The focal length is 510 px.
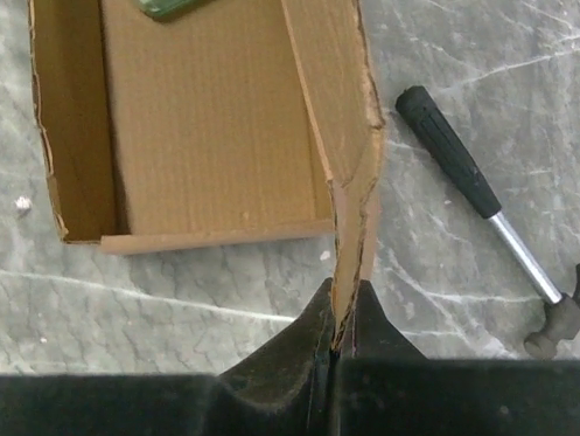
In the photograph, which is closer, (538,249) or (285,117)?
(285,117)

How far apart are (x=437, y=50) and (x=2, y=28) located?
0.672ft

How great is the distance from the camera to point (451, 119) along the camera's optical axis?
27.4 centimetres

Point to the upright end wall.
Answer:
[332, 91]

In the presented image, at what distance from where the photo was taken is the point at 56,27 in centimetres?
21.9

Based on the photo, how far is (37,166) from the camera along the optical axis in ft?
0.750

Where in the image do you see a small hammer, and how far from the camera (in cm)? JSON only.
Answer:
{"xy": [501, 227], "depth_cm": 26.5}

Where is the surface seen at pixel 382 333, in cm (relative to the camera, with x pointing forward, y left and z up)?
(9.7, -1.8, -2.3)

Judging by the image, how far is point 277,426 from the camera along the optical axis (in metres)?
0.045

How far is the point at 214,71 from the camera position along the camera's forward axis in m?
0.244

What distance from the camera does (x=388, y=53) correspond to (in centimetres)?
26.9

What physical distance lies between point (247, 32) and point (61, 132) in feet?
0.310

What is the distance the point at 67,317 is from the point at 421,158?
18.4 cm

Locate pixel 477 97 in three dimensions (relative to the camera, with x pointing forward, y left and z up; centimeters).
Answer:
(27.9, -10.8, 6.9)

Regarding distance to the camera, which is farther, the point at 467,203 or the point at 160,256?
the point at 467,203

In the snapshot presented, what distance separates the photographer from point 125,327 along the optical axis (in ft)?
0.757

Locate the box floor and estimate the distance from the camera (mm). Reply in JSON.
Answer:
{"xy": [203, 103], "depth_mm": 242}

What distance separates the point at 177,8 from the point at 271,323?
151 millimetres

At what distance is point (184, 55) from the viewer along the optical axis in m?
0.243

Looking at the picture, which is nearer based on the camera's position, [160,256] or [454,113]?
[160,256]
